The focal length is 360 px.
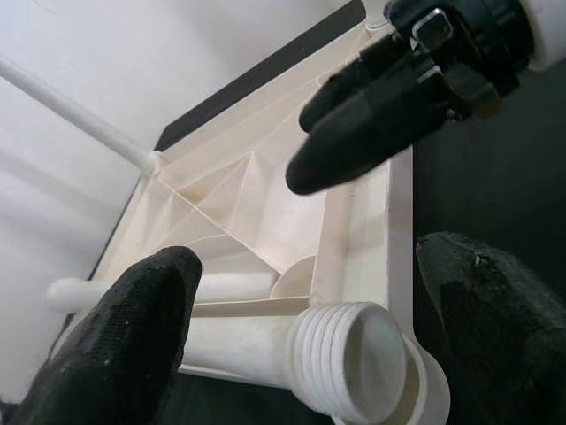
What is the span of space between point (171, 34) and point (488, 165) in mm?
845

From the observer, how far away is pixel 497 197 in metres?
0.207

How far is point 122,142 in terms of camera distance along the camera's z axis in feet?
1.837

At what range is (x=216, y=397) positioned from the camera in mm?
263

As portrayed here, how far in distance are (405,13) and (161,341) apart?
0.130m

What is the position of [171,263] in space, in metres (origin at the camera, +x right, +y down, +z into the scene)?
(-0.027, 0.012, 0.086)

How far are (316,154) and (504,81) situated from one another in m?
0.067

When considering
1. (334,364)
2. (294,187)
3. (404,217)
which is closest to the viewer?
(334,364)

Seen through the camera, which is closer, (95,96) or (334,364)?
(334,364)

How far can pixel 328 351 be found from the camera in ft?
0.370

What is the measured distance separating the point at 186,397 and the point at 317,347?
0.221 metres

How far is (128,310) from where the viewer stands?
0.067 m

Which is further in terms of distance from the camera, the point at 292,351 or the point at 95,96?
the point at 95,96

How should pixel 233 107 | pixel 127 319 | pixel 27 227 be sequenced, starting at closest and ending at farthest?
1. pixel 127 319
2. pixel 233 107
3. pixel 27 227

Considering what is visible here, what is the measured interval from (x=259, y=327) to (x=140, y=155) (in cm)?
48.7

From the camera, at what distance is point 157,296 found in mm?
74

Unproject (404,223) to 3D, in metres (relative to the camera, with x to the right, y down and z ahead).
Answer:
(0.068, 0.006, 0.209)

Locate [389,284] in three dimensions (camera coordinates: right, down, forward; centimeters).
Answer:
(5.2, 3.6, 18.2)

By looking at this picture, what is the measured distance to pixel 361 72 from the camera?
0.603 ft

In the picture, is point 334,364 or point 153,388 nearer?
point 153,388

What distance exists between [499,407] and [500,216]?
0.158 m

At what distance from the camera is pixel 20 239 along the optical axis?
590mm

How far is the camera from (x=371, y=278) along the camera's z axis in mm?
197
